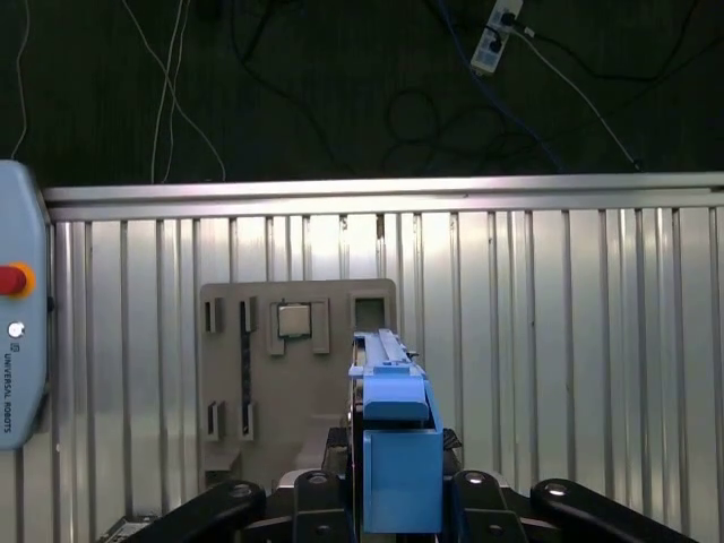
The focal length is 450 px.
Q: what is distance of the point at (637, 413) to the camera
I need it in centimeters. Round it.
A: 48 centimeters
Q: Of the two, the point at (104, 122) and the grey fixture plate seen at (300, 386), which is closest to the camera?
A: The grey fixture plate seen at (300, 386)
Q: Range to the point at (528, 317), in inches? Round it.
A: 19 inches
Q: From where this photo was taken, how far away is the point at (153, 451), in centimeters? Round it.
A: 48 centimeters
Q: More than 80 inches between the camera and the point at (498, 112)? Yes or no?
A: No
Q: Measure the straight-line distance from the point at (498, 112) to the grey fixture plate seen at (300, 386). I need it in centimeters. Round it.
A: 115 centimeters
